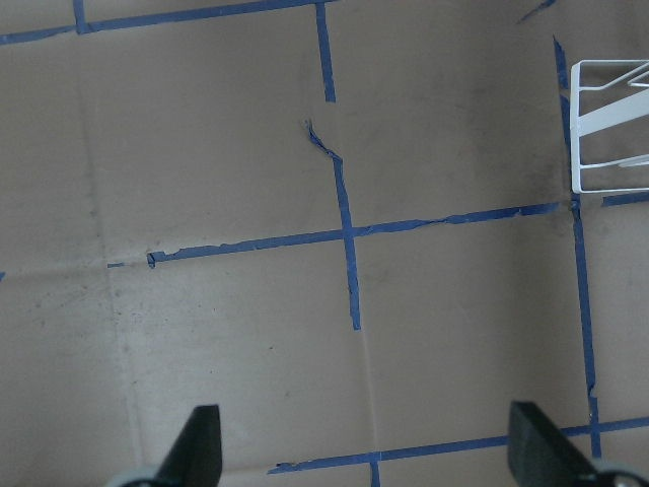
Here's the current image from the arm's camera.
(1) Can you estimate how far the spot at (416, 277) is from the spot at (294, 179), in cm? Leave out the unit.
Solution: 16
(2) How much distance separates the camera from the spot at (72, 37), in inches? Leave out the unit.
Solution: 18
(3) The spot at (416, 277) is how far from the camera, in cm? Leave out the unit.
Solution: 49
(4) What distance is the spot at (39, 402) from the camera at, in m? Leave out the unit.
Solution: 0.49
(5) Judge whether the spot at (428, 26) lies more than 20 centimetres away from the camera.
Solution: Yes.
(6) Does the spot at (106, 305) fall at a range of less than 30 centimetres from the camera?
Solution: No.
